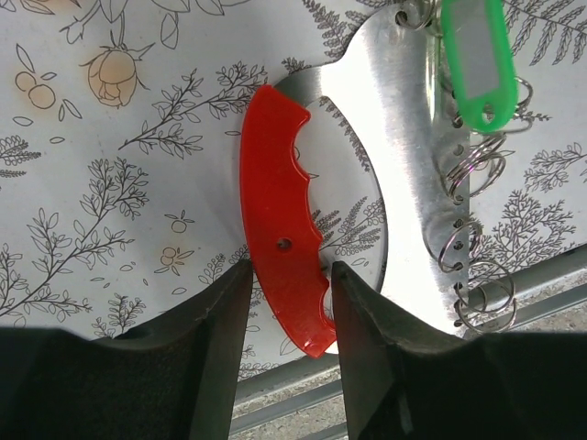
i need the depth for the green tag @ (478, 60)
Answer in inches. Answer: Somewhere near 4.3 in.
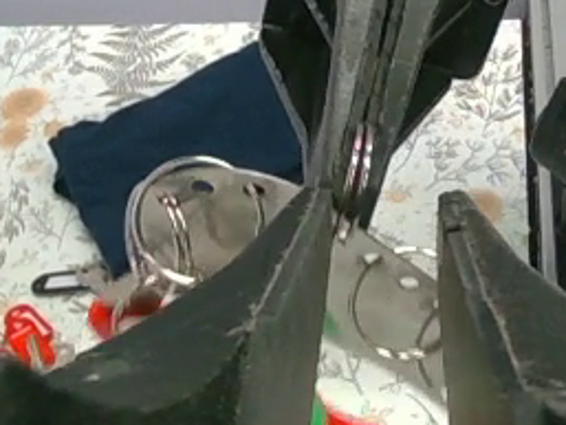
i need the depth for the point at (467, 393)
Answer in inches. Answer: Somewhere near 3.6 in.
